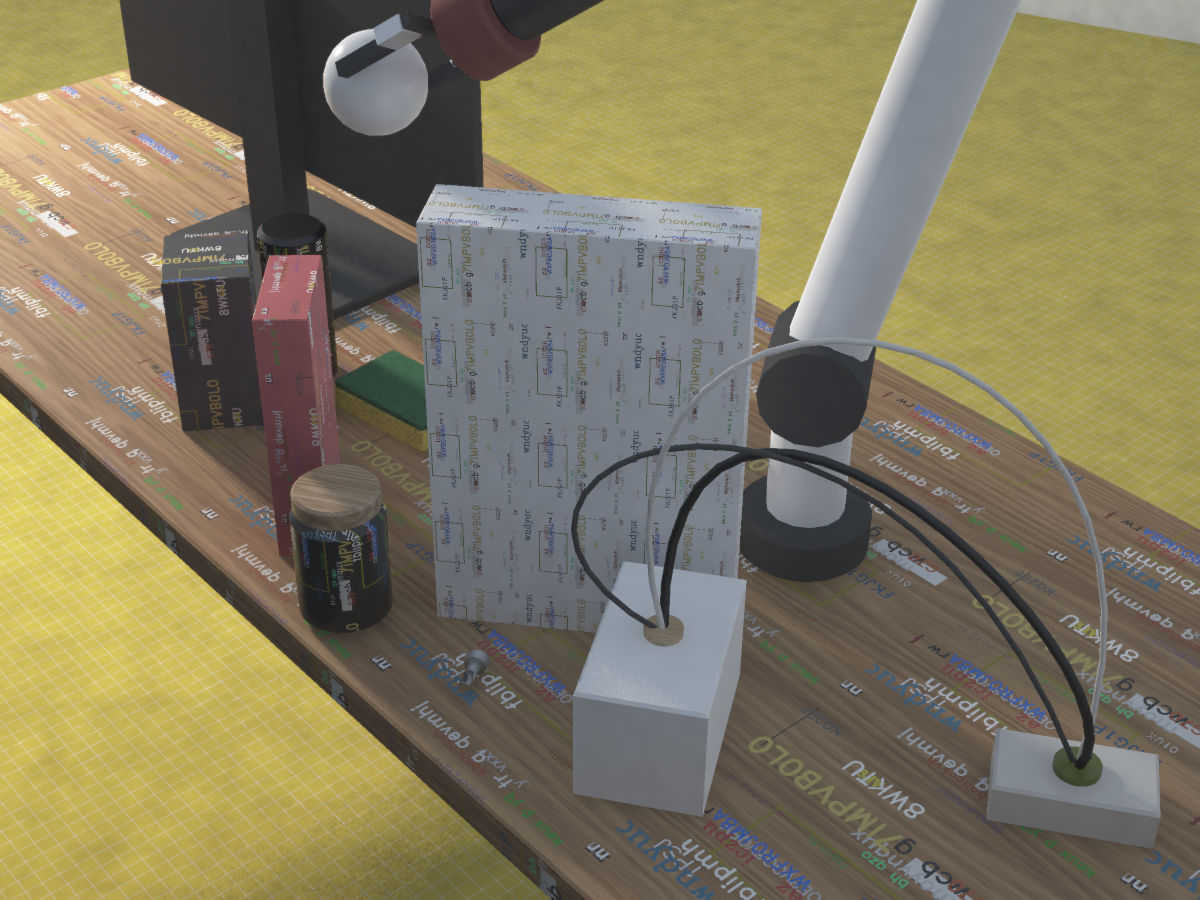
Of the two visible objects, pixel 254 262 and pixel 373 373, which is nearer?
pixel 373 373

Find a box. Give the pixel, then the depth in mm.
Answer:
(212, 328), 1327 mm

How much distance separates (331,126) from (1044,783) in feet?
2.653

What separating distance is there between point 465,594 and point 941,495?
1.227ft

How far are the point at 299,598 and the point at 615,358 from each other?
284 millimetres

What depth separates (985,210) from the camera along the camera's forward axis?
10.765 feet

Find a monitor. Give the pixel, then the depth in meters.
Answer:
[295, 127], 1.507 meters

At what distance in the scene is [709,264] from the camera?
101.2 centimetres

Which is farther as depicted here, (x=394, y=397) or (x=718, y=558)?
(x=394, y=397)

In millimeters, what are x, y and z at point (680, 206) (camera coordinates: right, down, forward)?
(47, -144, 1044)

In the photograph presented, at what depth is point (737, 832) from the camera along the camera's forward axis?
103.1 centimetres

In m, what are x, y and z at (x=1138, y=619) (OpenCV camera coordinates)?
(0.364, 0.114, 1.195)

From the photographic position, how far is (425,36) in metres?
1.340

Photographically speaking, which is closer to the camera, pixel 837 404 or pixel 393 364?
pixel 837 404

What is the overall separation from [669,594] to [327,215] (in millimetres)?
747

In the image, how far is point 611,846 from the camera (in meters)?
1.021

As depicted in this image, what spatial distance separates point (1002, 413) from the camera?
2708 millimetres

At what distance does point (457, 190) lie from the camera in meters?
1.059

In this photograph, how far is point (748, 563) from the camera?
1.242 metres
